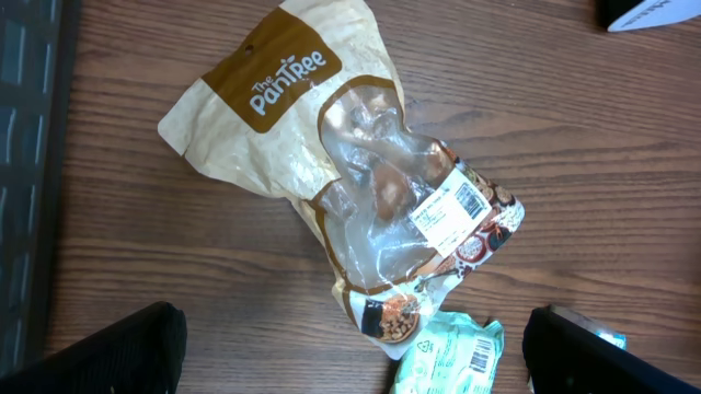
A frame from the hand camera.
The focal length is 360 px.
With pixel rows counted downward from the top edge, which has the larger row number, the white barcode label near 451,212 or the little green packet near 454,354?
The little green packet
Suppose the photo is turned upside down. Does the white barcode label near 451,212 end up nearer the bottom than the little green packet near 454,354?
Yes
